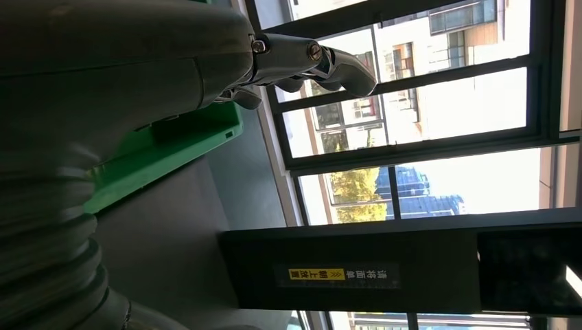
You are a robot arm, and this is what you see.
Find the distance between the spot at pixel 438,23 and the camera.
258.9 cm
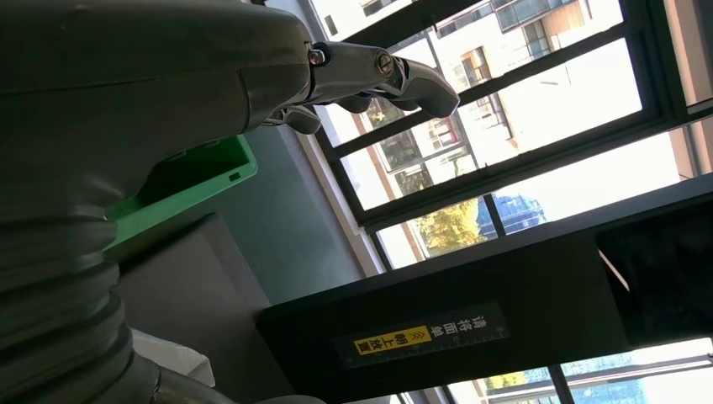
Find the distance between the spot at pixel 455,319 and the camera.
38.5 cm
